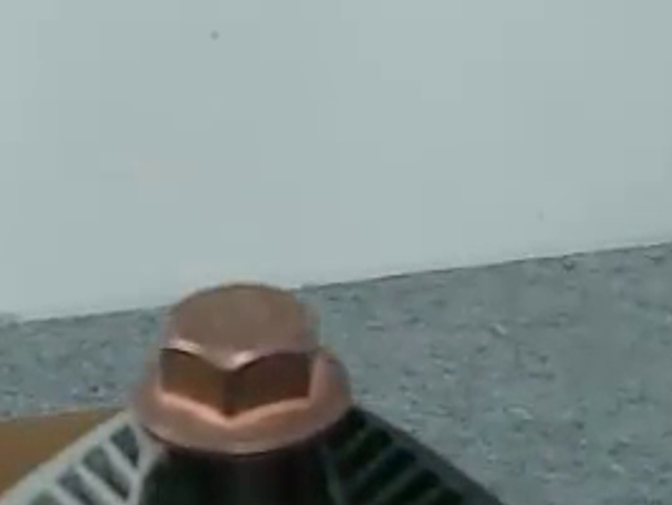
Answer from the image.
Prompt: Let me know the depth of the point at (74, 97).
Response: 54.4 cm.

Prompt: In this picture, how far from the camera is the point at (97, 3)?
Response: 52.7 cm.

Prompt: What margin of depth does the point at (314, 122) have over the point at (602, 481)?
Response: 11.3 cm.

Prompt: How much more distant than the point at (216, 488) is the point at (107, 145)?
Response: 45.0 cm.

Prompt: From where this photo was taken, how far away is the point at (193, 18)?
Response: 55.2 cm.

